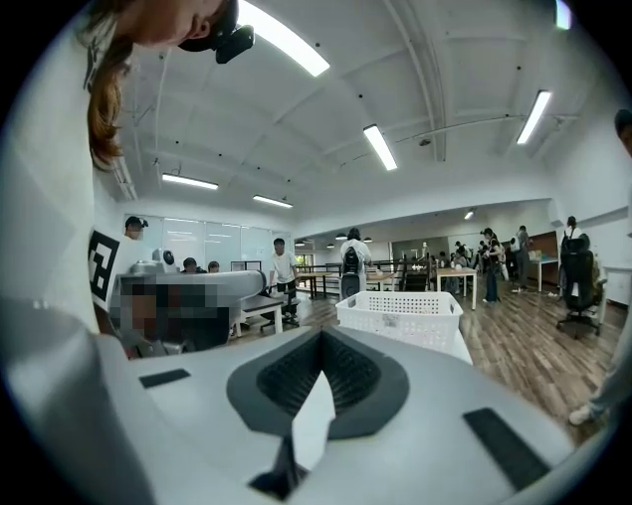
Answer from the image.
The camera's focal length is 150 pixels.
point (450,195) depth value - 271 centimeters
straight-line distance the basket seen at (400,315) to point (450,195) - 411 centimeters
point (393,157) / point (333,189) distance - 277 centimeters
